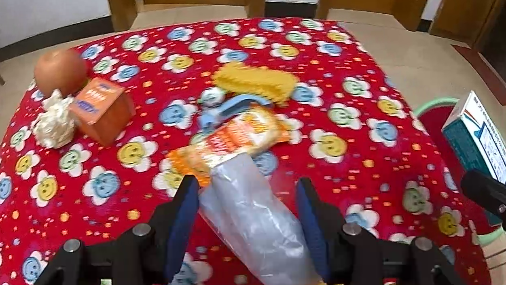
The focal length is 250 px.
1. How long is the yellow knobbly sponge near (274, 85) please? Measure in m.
approx. 0.081 meters
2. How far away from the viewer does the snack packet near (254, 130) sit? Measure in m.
approx. 0.214 meters
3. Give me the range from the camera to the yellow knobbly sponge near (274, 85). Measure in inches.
approx. 9.6 inches
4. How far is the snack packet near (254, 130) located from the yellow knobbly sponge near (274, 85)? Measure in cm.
approx. 5.7 centimeters
